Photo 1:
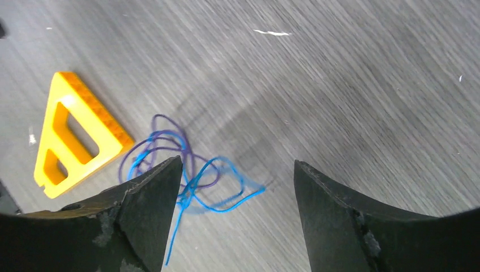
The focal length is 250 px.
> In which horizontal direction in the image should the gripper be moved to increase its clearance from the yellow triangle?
right
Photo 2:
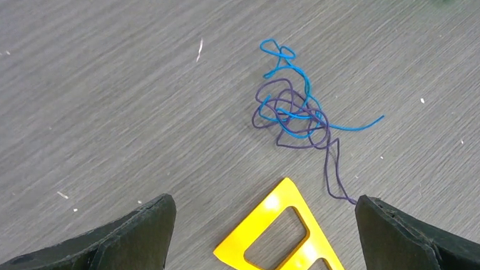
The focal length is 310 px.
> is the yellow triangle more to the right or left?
right
